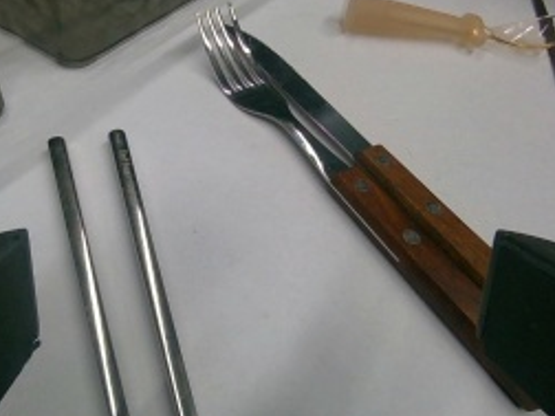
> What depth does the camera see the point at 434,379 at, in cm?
about 15.3 centimeters
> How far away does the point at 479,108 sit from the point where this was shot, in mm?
about 252 millimeters
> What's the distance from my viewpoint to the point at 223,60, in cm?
about 22.9 centimeters
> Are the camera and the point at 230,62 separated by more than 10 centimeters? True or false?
true
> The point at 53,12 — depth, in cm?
about 19.3 centimeters
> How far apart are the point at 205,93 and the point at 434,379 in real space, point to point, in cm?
about 14.9 centimeters
